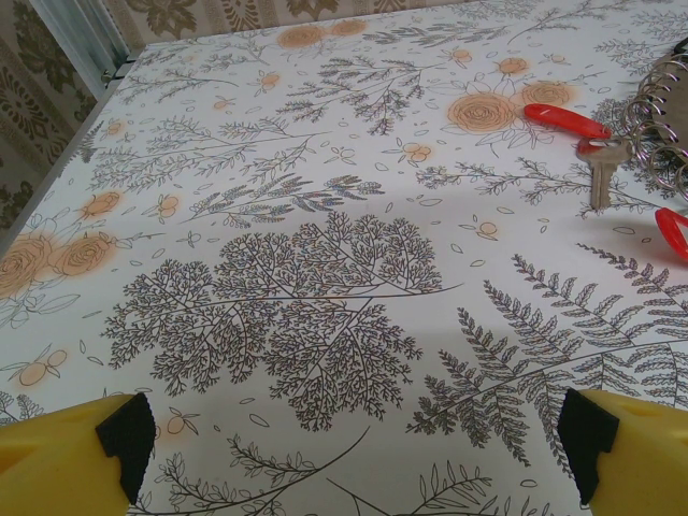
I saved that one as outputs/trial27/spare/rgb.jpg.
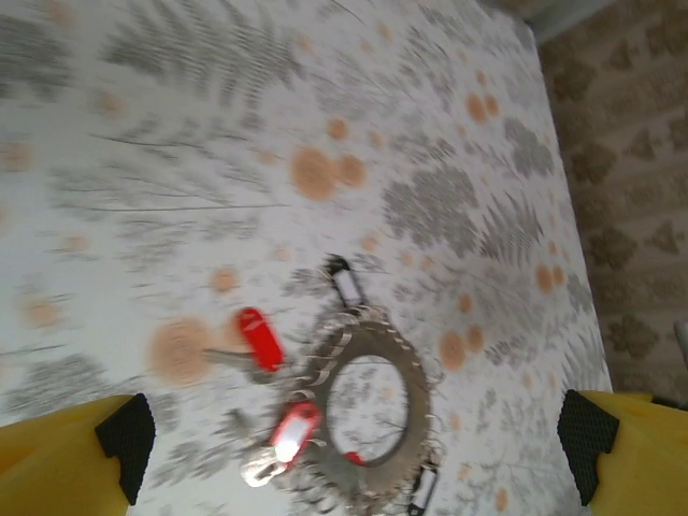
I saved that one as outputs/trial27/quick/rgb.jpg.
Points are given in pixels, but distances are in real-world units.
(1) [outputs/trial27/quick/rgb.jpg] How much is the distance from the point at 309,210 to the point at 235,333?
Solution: 116 millimeters.
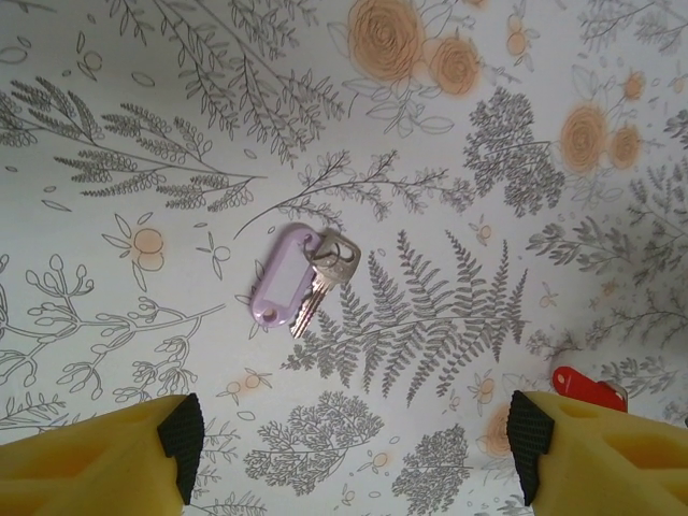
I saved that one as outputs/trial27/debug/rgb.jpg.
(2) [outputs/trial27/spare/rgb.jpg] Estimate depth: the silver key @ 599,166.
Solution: 212 millimeters.
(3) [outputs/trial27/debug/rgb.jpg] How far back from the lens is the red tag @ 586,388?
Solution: 280 millimeters.
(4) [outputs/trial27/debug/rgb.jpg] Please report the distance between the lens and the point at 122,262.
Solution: 165 millimeters.
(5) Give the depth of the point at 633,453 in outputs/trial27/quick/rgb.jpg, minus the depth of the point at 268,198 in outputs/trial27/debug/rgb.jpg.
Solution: -113 millimeters.
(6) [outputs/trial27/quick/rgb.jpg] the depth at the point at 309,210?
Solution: 342 millimeters.
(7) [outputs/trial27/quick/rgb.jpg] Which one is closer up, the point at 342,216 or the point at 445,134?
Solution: The point at 342,216.
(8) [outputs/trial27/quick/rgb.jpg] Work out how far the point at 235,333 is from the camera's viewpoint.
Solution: 287 millimeters.
